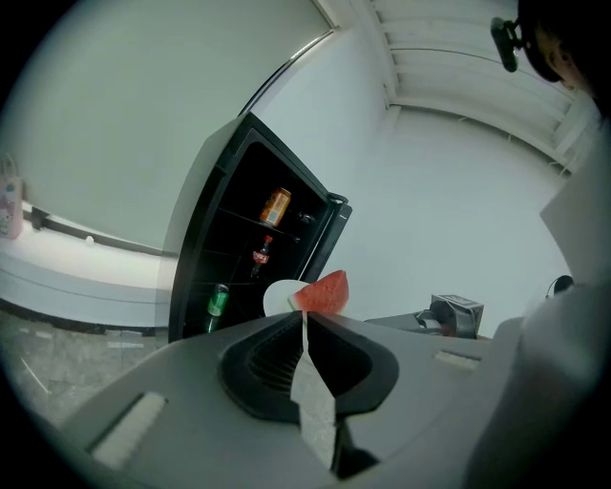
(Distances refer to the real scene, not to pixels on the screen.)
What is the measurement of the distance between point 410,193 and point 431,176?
0.256 m

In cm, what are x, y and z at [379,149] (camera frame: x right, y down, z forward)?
(73.4, -91.2, 119.6)

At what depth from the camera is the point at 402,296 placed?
3.058ft

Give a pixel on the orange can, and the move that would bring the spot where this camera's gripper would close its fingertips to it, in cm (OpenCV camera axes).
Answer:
(276, 205), offset (-9.0, -15.3, 28.4)

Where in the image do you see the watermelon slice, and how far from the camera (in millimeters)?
(324, 292), 146 millimeters

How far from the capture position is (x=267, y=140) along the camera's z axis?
0.222 metres

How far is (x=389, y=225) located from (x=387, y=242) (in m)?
0.136

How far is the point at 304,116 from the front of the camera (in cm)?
62.6

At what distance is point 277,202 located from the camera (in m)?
0.393

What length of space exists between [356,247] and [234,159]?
3.730 feet

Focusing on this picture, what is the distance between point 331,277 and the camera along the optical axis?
154 millimetres

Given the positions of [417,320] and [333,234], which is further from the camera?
[333,234]

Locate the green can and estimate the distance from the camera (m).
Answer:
[219,302], 0.453 m

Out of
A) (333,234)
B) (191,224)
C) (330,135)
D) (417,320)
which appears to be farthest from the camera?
(330,135)

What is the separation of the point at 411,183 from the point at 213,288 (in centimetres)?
151.8

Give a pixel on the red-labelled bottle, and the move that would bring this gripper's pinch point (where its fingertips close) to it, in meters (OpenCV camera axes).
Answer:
(261, 257), offset (-0.156, 0.001, 0.356)

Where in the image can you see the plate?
(278, 298)

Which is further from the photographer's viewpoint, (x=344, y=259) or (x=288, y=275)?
(x=344, y=259)

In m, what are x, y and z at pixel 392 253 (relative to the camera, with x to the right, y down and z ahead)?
(0.686, 0.097, 1.027)

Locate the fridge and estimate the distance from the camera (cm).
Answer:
(204,205), 19.8 cm

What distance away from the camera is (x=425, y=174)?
961mm

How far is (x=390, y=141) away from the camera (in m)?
1.146

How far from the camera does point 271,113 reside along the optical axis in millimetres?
512
